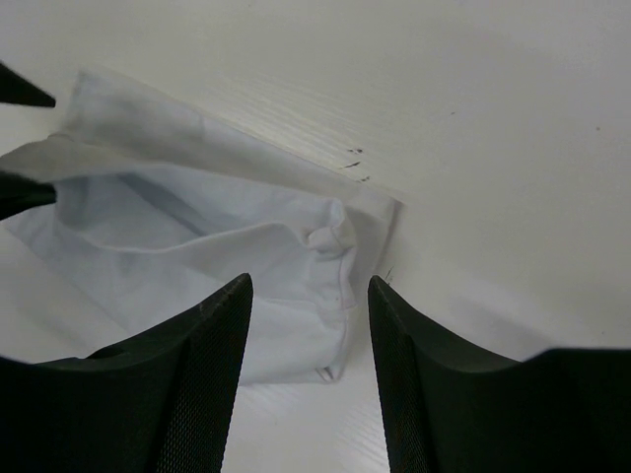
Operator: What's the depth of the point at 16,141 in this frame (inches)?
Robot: 14.5 in
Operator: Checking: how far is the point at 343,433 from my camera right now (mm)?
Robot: 279 mm
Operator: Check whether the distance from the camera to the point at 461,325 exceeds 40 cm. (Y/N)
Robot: N
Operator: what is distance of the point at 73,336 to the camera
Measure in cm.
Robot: 34.0 cm
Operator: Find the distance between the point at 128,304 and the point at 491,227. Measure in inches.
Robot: 11.4 in
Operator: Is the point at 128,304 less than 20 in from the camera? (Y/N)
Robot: Y
